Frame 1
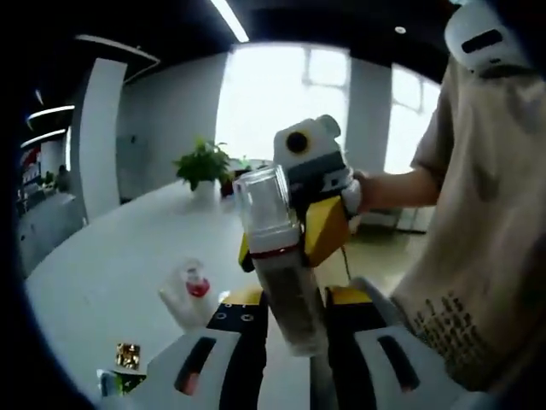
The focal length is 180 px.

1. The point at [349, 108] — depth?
approximately 1.92 metres
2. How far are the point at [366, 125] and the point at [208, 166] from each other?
approximately 1.96 metres
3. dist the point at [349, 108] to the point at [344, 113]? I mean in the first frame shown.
approximately 0.10 metres
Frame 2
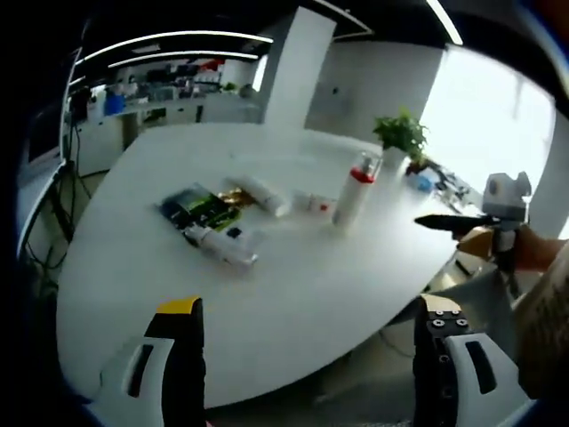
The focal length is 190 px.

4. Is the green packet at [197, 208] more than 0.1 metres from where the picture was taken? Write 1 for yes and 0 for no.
1
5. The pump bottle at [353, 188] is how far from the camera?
approximately 0.31 metres
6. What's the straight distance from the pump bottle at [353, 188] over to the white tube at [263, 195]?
approximately 0.17 metres
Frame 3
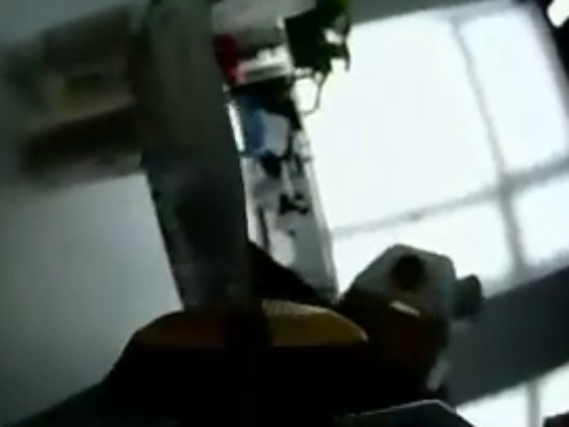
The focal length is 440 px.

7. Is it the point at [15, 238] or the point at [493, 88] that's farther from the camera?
the point at [493, 88]
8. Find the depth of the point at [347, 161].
approximately 2.35 metres
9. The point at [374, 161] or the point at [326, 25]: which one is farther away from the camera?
the point at [374, 161]
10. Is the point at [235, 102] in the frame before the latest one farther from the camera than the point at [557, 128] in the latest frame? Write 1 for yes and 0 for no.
0
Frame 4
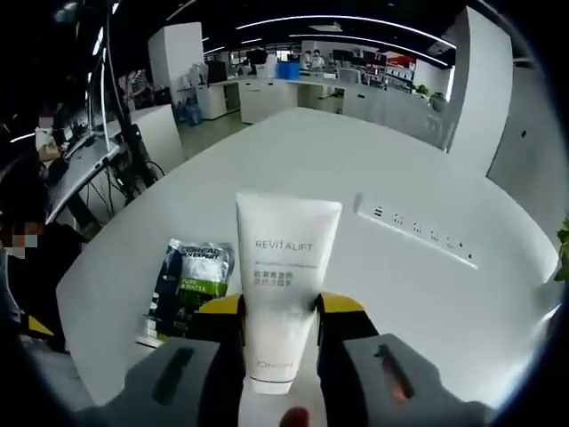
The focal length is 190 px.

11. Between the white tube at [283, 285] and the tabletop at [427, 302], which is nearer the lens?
the white tube
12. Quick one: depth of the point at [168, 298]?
approximately 0.20 metres
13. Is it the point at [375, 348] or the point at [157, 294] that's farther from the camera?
the point at [157, 294]
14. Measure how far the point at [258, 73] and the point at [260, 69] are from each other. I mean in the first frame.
approximately 0.06 metres
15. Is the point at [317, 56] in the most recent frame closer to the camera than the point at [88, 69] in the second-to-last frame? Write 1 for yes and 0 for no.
0
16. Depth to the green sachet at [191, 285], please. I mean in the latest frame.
approximately 0.21 metres
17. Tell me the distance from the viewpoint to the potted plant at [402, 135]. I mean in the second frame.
approximately 0.86 metres
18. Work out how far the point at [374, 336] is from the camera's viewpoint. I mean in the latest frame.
approximately 0.06 metres
